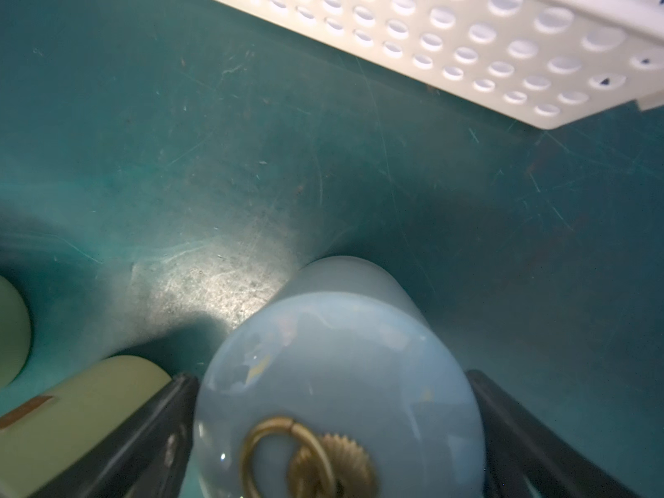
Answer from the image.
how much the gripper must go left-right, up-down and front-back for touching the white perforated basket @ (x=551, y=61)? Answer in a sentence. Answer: Relative to the jaws and in their own frame, the white perforated basket @ (x=551, y=61) is 3.4 inches to the right, 3.8 inches up and 2.4 inches forward.
